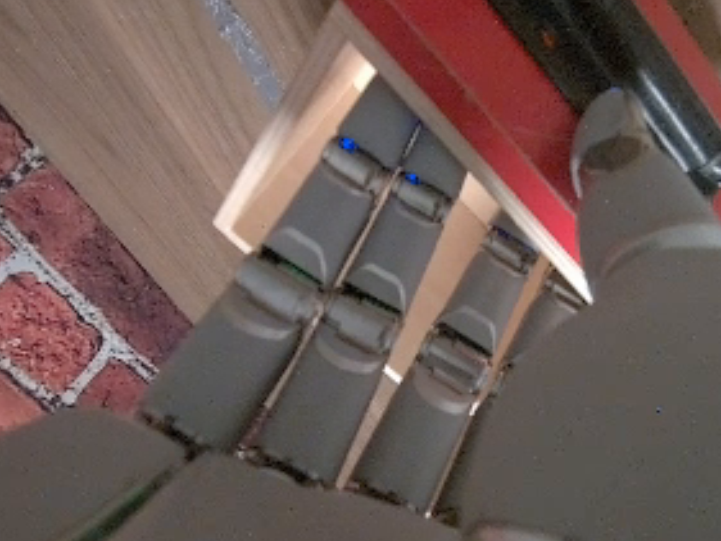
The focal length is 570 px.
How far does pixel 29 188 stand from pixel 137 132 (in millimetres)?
133

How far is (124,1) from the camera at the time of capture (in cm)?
33.6

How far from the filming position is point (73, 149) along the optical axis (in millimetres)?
464

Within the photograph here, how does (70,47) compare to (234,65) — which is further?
(70,47)

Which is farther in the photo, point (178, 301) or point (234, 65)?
point (178, 301)

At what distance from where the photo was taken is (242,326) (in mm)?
107

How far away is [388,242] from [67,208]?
448 mm

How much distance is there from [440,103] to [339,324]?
47 millimetres

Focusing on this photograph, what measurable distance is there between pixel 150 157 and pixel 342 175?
329mm

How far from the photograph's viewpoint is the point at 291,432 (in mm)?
105

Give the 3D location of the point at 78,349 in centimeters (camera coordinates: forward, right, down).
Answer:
(50.9, -22.6, 6.5)

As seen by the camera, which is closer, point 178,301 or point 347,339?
point 347,339

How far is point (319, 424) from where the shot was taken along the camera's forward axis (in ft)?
0.351

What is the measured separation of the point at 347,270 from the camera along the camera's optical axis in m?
0.121

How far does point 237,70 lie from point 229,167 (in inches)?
2.77

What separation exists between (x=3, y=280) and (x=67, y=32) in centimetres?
19.0

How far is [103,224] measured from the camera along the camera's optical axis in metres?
0.522

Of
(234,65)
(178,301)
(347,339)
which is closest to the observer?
(347,339)

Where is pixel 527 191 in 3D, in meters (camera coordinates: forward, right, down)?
(0.122, 0.037, -0.016)

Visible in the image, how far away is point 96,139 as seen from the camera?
43.9 cm

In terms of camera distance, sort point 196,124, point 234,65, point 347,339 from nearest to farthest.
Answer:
point 347,339 < point 234,65 < point 196,124

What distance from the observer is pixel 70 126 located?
0.447m

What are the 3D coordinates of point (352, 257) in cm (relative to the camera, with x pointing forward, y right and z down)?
(12.3, -0.1, -0.2)
